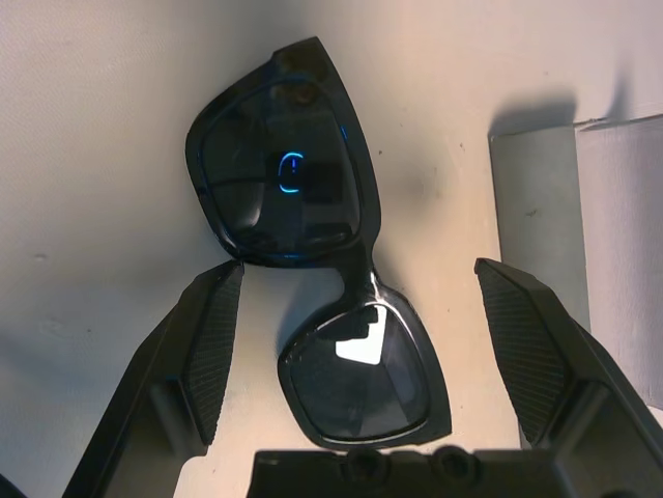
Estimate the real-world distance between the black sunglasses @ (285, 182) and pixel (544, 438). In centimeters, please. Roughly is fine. 9
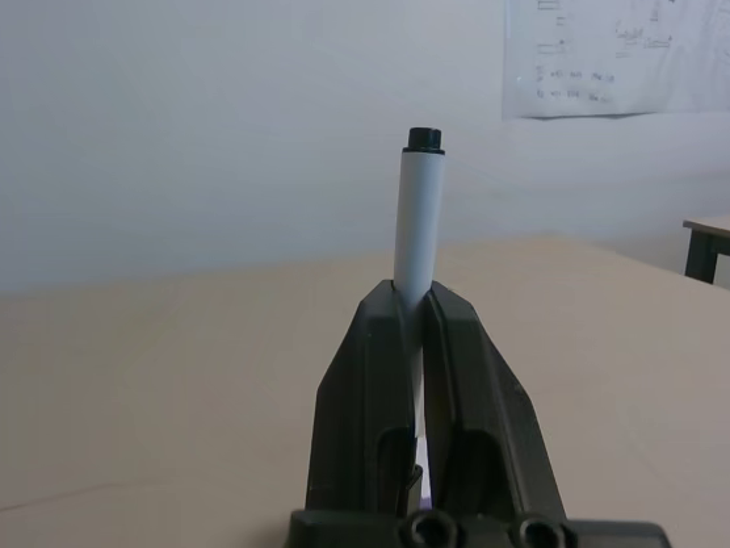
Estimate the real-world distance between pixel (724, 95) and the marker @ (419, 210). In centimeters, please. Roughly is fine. 140
